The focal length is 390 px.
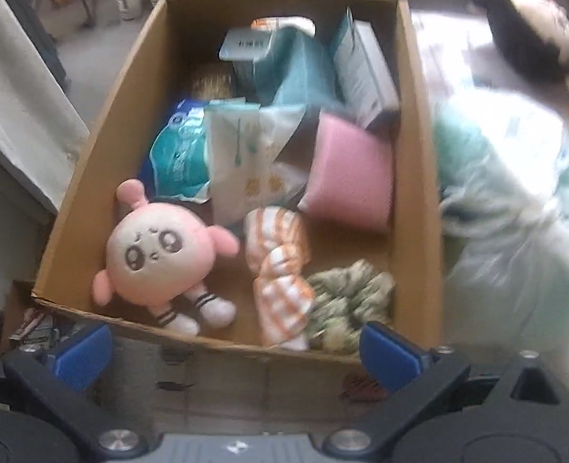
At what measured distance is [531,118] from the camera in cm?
30.1

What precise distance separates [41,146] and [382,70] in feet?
2.456

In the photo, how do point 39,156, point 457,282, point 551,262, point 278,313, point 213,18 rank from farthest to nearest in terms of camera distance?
point 39,156 → point 213,18 → point 278,313 → point 457,282 → point 551,262

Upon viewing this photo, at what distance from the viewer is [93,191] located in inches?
13.48

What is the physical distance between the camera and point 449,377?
8.5 centimetres

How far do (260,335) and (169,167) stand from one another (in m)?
0.194

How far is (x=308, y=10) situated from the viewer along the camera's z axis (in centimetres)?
42.6

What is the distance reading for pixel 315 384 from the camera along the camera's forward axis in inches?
13.94

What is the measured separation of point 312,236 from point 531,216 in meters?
0.214

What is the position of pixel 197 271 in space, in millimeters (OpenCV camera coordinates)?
(-81, 37, 364)

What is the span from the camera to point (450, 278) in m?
0.299

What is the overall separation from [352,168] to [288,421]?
249 mm

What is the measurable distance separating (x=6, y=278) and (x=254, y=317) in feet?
2.351

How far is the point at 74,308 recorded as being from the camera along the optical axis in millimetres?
300

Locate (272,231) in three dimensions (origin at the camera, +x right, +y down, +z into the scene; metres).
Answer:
(-0.011, 0.000, 0.369)

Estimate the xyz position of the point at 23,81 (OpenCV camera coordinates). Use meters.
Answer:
(-0.550, -0.331, 0.674)

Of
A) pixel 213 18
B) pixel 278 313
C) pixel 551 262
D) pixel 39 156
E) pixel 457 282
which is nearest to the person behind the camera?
pixel 551 262

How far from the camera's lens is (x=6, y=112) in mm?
619

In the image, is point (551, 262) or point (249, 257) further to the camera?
point (249, 257)

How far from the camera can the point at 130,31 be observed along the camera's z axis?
1158 mm

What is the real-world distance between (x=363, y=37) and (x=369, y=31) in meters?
0.016

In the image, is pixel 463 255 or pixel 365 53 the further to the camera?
pixel 365 53

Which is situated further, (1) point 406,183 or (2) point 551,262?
(1) point 406,183
